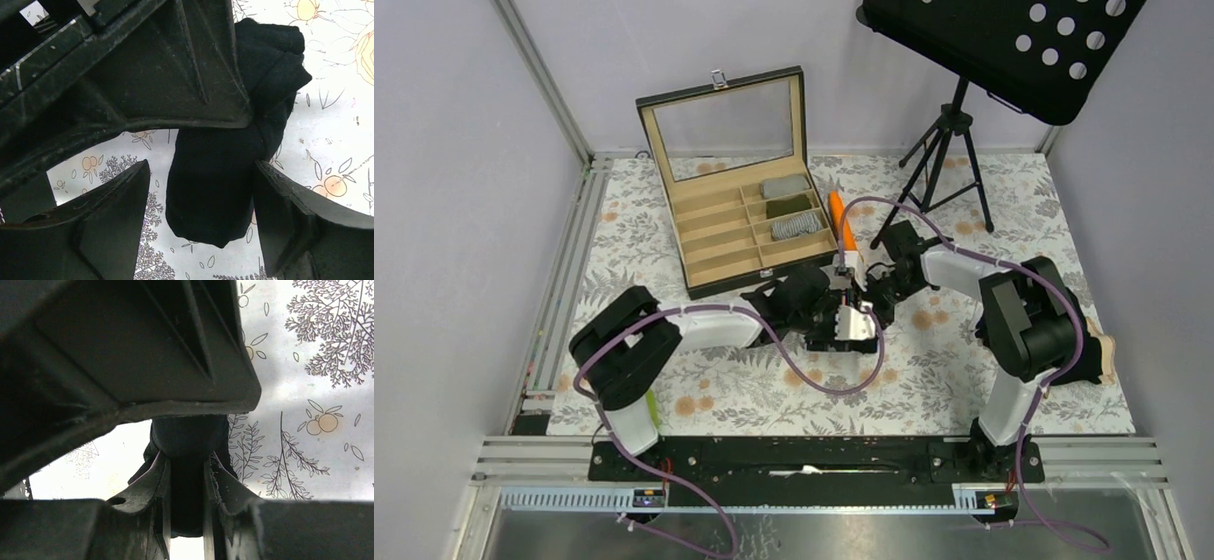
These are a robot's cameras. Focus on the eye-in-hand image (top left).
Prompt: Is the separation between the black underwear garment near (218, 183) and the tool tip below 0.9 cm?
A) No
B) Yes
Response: A)

